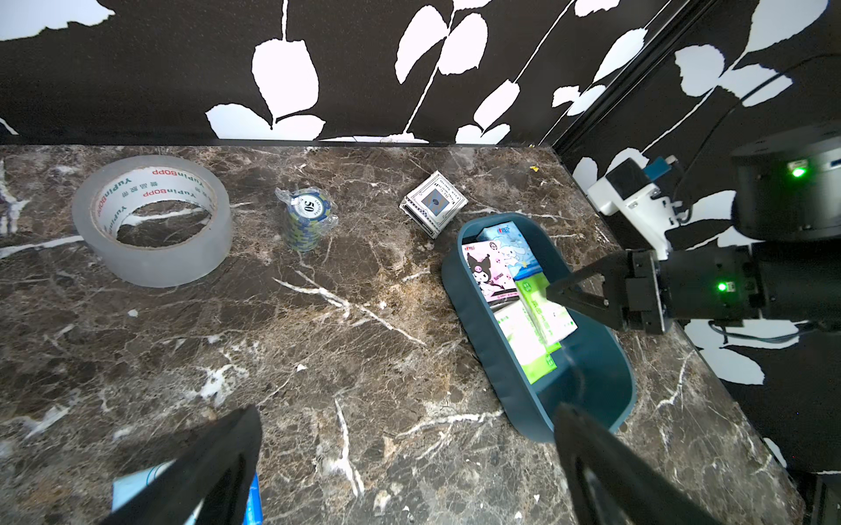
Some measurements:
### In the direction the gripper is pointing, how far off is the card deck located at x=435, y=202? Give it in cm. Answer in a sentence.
Ignoring sideways offset, the card deck located at x=435, y=202 is ahead of the fingertips along the approach axis by 33.8 cm.

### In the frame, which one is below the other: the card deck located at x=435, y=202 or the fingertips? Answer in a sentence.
In the frame, the fingertips are below the card deck located at x=435, y=202.

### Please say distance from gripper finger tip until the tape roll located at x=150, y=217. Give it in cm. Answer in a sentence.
The tape roll located at x=150, y=217 lies roughly 31.2 cm from the fingertips.

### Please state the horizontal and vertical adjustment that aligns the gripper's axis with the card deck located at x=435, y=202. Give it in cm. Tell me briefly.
Shift 3.1 cm right and 3.7 cm down.

